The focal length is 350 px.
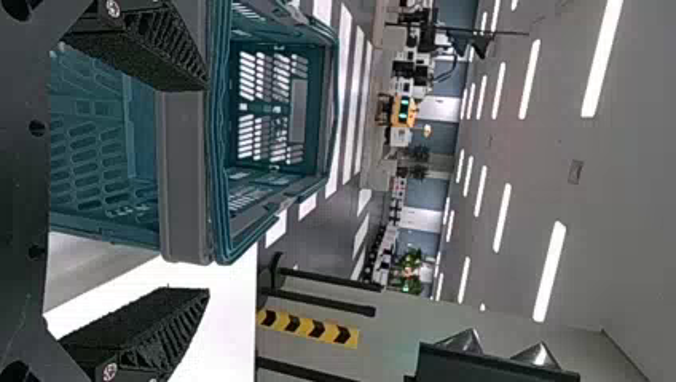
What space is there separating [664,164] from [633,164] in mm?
334

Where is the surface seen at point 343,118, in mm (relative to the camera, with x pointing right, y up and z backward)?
(72, 940, -4579)

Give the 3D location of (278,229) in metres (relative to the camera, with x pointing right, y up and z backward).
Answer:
(-0.492, -0.334, -2.846)

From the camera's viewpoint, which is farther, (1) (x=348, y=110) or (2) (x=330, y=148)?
(1) (x=348, y=110)

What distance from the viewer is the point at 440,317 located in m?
2.807

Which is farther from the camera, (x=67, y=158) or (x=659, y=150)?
(x=659, y=150)

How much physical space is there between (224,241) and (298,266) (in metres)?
3.420

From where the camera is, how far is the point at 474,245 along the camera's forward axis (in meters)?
7.922

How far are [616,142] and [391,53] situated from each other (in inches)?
230.71

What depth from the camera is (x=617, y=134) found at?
299.6 centimetres

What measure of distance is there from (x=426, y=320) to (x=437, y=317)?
115 mm

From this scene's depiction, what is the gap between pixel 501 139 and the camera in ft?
23.423

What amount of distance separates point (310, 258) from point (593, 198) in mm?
2900

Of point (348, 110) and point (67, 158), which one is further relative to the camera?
point (348, 110)

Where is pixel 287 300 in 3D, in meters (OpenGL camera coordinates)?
(-0.402, -0.886, -2.759)

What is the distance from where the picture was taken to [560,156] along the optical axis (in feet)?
13.461

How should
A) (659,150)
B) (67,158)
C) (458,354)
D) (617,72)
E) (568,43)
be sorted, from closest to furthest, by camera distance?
(67,158) < (458,354) < (659,150) < (617,72) < (568,43)

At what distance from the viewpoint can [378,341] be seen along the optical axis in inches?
95.95

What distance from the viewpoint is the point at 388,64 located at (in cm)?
791.0

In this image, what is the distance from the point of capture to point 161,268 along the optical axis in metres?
0.410

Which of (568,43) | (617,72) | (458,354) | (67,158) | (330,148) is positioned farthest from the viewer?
(568,43)

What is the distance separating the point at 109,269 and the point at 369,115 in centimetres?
633.0

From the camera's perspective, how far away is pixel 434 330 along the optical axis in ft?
8.641
